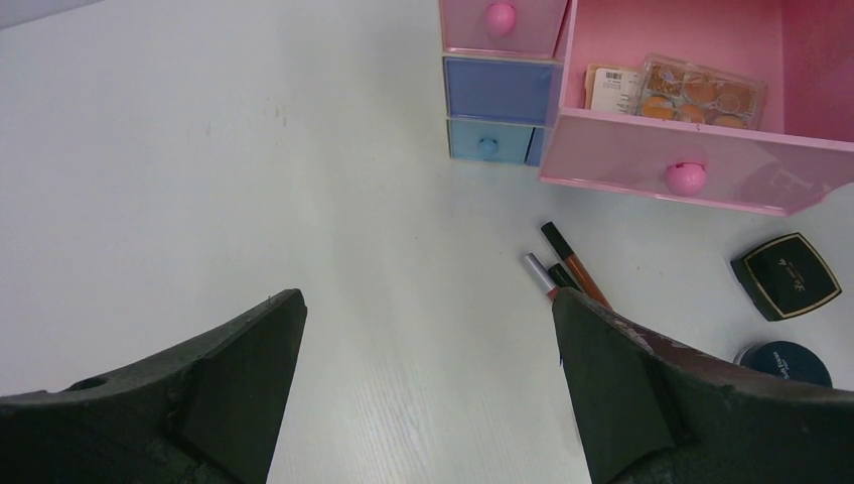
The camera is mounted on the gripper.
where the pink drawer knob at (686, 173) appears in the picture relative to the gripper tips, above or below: above
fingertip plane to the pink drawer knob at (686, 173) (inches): 3.5
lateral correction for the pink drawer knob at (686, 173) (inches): right: 5.2
